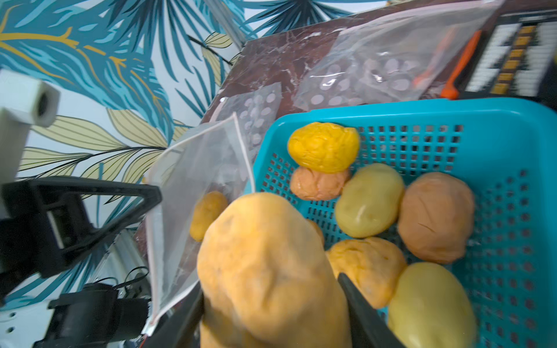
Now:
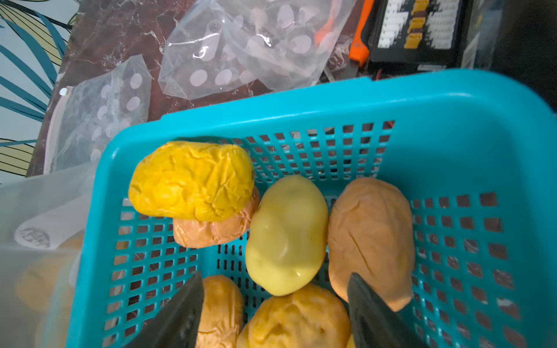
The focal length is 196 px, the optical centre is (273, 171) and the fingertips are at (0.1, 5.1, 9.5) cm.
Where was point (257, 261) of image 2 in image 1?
[346, 207]
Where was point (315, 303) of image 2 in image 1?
[383, 242]
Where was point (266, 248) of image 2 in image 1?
[353, 200]
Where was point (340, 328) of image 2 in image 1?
[399, 262]
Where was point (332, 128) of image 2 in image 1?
[417, 127]
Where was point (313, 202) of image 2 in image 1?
[394, 178]
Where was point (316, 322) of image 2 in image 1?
[382, 251]
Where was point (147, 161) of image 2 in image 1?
[303, 128]
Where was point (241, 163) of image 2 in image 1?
[356, 137]
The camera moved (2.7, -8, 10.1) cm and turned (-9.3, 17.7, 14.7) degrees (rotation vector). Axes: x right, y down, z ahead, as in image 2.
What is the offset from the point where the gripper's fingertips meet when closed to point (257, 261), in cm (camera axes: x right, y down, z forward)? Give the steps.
Match in image 1: (346, 207)
Lens distortion: small
Without the rotation = (346, 207) rotated by (9.3, -17.7, -14.7) degrees = (285, 163)
Shift in y = 163 − 261 = -98 px
Pixels from centre = 163 − 171 = -8 px
Depth = (focal length × move down − pixels from centre × move ahead) / shift = (196 × (-8) − (-8) × 10.1) / (-98) = (-1568 − (-80.8)) / (-98) = -1487.2 / (-98) = 15.2 cm
Right of the camera ≈ -1.2 cm
Down from the camera ≈ 6.5 cm
Offset = (right, down, depth) − fingertips = (-1.2, 6.5, 15.2) − (0.1, 5.1, 9.5) = (-1.3, 1.4, 5.7) cm
Would closing now pinch that exact spot? no
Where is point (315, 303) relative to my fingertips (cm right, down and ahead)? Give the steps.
Match in image 1: (383, 242)
Lens distortion: small
Without the rotation = (383, 242) rotated by (9.3, -17.7, -14.7) degrees = (320, 183)
Shift in y = 183 − 303 = -120 px
Pixels from centre = 183 − 171 = 12 px
Depth = (focal length × move down − pixels from centre × move ahead) / shift = (196 × (-8) − 12 × 10.1) / (-120) = (-1568 − 121.2) / (-120) = -1689.2 / (-120) = 14.1 cm
Right of the camera ≈ 3.0 cm
Down from the camera ≈ 8.9 cm
Offset = (right, down, depth) − fingertips = (3.0, 8.9, 14.1) − (0.1, 5.1, 9.5) = (2.9, 3.8, 4.6) cm
Would closing now pinch that exact spot? no
